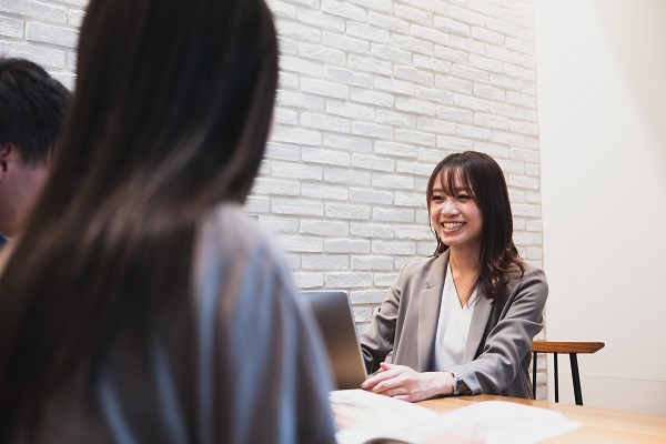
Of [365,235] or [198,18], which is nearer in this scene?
[198,18]

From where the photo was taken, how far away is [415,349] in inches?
82.5

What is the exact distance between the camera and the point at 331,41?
2873 mm

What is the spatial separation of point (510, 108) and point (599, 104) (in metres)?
0.55

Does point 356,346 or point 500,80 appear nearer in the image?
point 356,346

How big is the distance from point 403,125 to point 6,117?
2146mm

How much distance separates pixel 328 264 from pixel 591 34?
2085 millimetres

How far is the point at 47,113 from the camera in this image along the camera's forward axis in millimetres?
1210

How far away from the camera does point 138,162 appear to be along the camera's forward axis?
494 millimetres

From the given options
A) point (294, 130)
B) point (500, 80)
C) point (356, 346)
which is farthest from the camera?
point (500, 80)

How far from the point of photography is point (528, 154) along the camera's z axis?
145 inches

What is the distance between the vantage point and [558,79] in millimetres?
3781

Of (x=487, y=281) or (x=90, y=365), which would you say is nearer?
(x=90, y=365)

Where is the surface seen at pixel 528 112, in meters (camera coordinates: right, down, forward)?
(1.04, -0.58, 3.71)

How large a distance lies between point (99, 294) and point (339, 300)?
1.14m

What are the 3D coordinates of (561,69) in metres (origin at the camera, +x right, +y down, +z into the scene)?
(1.24, -0.83, 3.79)

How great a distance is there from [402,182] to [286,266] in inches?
104

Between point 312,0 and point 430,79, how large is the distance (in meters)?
0.72

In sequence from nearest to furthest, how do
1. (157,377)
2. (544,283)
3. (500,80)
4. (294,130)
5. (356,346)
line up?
(157,377)
(356,346)
(544,283)
(294,130)
(500,80)

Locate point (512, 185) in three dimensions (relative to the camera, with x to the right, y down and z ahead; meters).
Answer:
(0.92, -0.19, 3.57)

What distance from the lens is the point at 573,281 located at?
372cm

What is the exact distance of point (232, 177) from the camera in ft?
1.67

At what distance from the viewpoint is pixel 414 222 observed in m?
3.15
